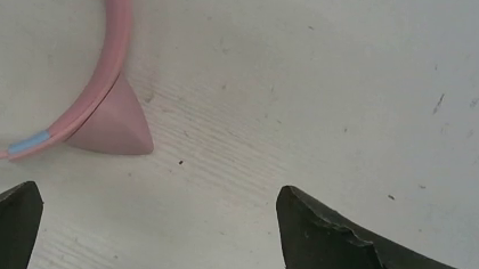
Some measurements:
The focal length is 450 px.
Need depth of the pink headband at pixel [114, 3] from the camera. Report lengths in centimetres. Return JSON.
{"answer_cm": 26.8}

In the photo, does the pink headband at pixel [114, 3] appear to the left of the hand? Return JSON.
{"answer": true}

